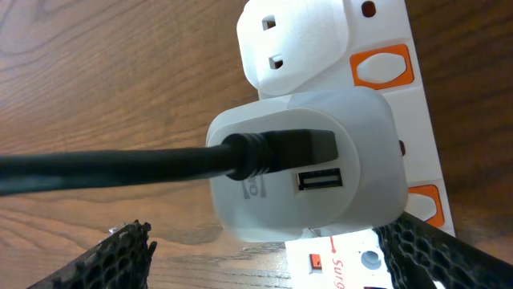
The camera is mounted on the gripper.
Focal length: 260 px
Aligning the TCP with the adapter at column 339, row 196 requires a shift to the right.
